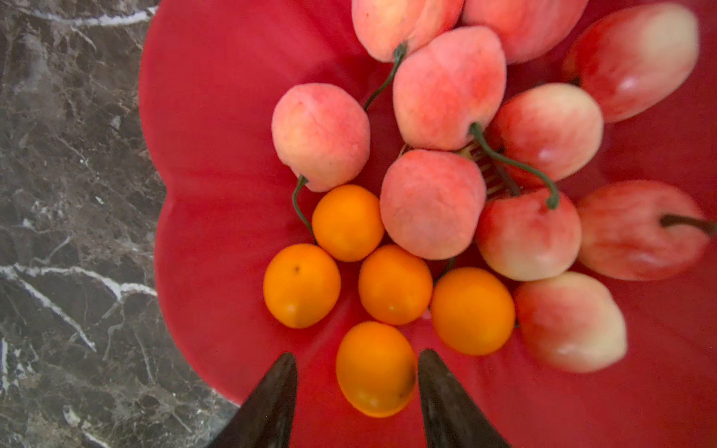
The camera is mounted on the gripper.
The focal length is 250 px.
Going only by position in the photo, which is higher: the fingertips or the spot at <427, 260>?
In the photo, the spot at <427, 260> appears higher than the fingertips.
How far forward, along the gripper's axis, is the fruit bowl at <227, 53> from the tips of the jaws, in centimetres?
The fruit bowl at <227, 53> is 5.9 centimetres ahead.
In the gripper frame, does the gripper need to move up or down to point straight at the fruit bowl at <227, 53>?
You'd move up.
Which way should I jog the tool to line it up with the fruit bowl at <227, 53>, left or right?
Left, judging by the image.
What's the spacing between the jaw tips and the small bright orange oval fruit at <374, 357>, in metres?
Close to 0.007 metres.
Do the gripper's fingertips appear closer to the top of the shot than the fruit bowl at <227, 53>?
No.
